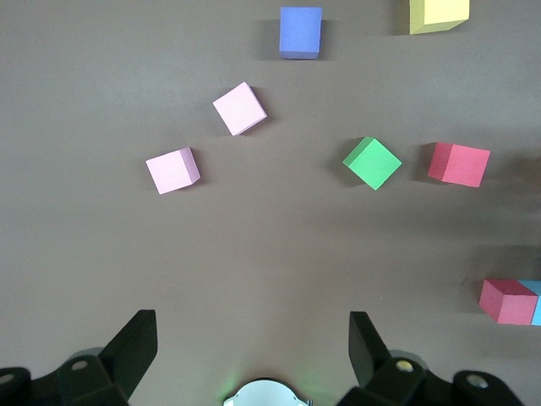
the green block at (370,161) left or right of hand: Right
left or right from the fingertips to the pink block at (173,169): Left
Own-frame vertical fingertip shift toward the green block at (370,161): Up
the green block at (370,161) forward offset from the fingertips along the tool axis: 37.2 cm
fingers to the pink block at (173,169) forward along the approach axis: 38.5 cm
